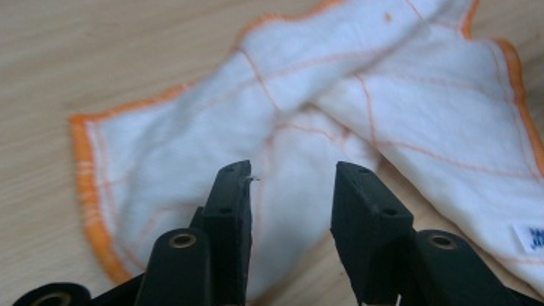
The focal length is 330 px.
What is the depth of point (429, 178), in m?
0.144
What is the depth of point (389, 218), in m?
0.073
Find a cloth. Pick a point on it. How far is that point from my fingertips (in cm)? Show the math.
Where the fingertips would meet: at (290, 200), depth ≈ 11.4 cm
Cloth: at (305, 127), depth ≈ 15.5 cm
Ahead = object depth − fingertip depth = 15.5 − 11.4 = 4.1 cm
Right of the fingertips ≈ 1.1 cm
Down from the fingertips ≈ -3.2 cm
Total distance = √(ahead² + right² + down²) = √(4.1² + 1.1² + (-3.2)²) = 5.3 cm
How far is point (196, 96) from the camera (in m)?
0.149
